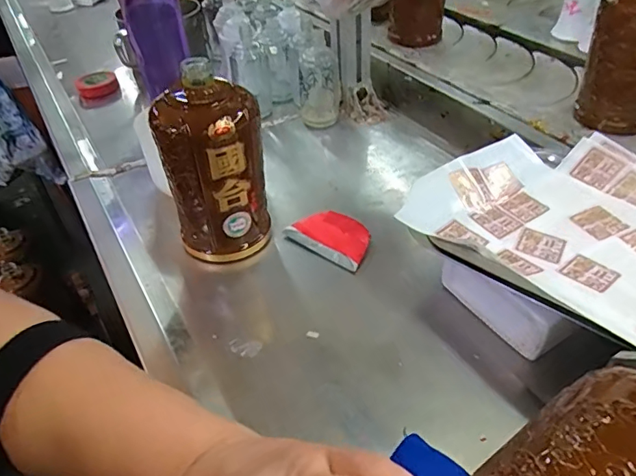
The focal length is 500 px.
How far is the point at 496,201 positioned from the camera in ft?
1.47

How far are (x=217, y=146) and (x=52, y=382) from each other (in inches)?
8.75

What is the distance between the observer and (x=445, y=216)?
16.62 inches

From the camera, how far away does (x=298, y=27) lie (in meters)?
0.70

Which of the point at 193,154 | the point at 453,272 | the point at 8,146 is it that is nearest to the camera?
the point at 193,154

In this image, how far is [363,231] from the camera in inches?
19.90

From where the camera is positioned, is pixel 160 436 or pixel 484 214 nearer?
pixel 160 436

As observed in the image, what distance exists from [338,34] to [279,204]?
0.26m

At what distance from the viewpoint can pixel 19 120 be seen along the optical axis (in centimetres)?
96.2

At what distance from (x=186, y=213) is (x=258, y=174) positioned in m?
0.08

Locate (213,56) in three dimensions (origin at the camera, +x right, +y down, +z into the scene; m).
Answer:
(-0.184, -0.320, 0.875)

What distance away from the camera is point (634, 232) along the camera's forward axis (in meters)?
0.41

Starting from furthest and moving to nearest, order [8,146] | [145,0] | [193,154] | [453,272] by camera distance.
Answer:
[8,146] → [145,0] → [453,272] → [193,154]

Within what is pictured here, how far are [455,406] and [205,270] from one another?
27.0 centimetres

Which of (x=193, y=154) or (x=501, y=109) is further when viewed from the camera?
(x=501, y=109)

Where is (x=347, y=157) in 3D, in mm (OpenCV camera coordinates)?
(38, -104, 639)

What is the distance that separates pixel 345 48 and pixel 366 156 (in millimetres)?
153

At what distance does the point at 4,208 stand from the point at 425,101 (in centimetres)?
156.8

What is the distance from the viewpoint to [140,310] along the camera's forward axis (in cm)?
68.8

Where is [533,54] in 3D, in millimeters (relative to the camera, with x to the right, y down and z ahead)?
(320, -273, 729)

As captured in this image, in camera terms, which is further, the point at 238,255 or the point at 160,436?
the point at 238,255

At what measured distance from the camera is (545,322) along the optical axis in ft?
1.18

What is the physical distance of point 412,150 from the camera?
0.64m
